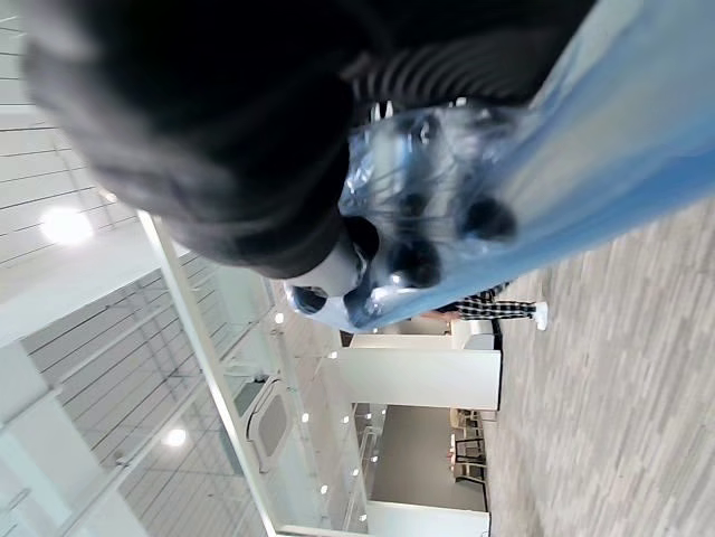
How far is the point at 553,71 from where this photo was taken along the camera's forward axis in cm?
6.2

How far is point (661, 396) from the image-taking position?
1.236 meters

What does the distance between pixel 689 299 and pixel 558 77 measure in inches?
59.26

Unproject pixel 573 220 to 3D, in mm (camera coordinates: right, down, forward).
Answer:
(60, -17, 92)

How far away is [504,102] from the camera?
0.224 ft

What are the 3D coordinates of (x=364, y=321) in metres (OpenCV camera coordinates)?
(0.007, 0.012, 0.111)

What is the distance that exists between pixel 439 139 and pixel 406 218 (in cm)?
2.3

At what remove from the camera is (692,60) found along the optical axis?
78 millimetres

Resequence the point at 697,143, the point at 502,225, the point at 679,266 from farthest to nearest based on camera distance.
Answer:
the point at 679,266
the point at 502,225
the point at 697,143

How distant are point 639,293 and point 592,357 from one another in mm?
488

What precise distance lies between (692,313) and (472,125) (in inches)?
58.82

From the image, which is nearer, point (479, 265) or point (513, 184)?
point (513, 184)

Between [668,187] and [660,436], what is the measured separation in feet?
5.495

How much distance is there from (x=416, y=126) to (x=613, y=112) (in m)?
0.041

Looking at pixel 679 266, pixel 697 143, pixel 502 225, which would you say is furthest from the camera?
pixel 679 266

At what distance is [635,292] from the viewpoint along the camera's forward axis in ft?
4.632

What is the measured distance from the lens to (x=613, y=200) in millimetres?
74

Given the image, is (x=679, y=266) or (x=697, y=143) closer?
(x=697, y=143)

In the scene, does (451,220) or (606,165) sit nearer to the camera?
(606,165)

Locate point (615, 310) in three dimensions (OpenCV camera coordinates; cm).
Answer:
(119.9, 11.3, 155.3)

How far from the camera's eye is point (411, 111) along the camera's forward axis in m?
0.084

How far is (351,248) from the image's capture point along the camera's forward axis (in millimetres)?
93

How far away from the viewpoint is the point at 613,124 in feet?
0.213
